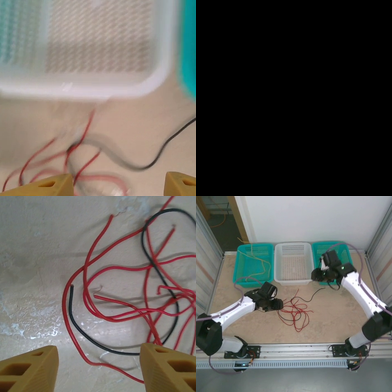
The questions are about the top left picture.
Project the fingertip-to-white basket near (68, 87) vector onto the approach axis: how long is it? 5.9 inches.
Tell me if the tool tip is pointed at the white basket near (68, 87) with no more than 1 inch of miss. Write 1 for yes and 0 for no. 0
